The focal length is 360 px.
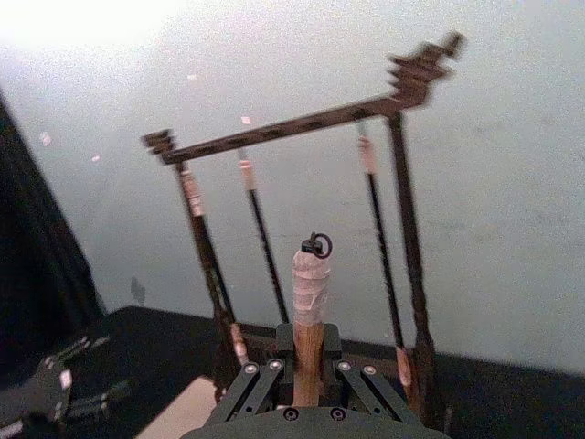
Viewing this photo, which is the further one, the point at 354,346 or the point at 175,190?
the point at 175,190

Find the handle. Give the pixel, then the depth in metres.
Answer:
[309,352], 0.144 metres

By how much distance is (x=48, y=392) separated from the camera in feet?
1.267

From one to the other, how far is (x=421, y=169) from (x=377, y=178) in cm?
5.5

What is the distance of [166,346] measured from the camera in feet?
2.243

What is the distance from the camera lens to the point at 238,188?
0.587m

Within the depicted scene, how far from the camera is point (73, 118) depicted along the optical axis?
77.0 cm

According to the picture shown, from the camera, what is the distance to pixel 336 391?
131mm

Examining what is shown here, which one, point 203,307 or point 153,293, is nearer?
point 203,307

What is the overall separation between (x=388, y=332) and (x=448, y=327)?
0.088 metres

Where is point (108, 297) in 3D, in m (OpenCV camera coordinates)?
(-0.505, 0.216, 0.993)

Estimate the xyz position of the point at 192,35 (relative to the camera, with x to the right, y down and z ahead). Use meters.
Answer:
(-0.144, -0.272, 0.526)

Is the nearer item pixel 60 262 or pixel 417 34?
pixel 417 34

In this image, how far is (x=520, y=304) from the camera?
414 mm

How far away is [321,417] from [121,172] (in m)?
0.758

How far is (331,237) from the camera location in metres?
0.523

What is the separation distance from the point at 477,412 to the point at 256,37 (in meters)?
0.520

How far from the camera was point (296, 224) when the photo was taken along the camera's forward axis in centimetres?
54.9
